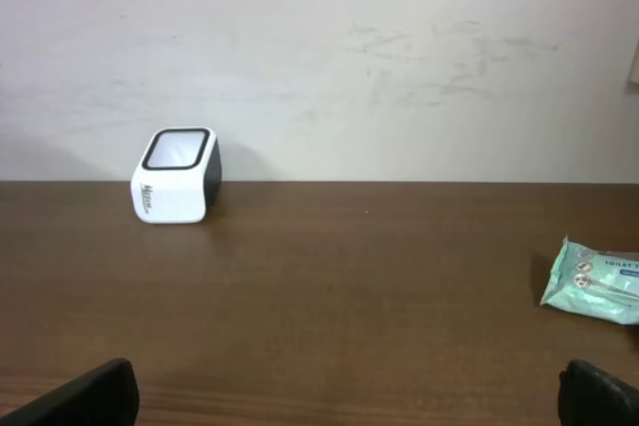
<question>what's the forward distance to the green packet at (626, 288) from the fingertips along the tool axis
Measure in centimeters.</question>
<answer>21.8 cm ahead.</answer>
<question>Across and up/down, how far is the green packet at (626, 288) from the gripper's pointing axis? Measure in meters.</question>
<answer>Move 0.231 m to the right and 0.113 m down.</answer>
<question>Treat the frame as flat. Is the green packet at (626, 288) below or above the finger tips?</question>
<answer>In the frame, the green packet at (626, 288) is above the finger tips.</answer>
